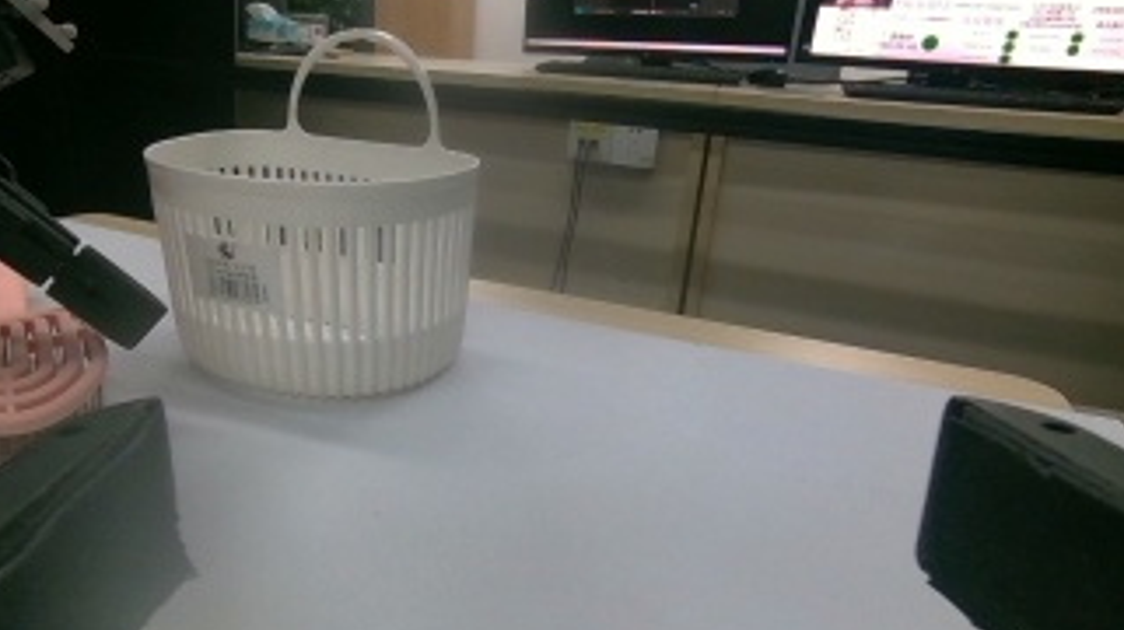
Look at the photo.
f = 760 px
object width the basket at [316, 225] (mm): 145
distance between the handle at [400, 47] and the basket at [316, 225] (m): 0.128
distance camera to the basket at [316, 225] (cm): 30.8
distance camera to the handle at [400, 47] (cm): 37.9
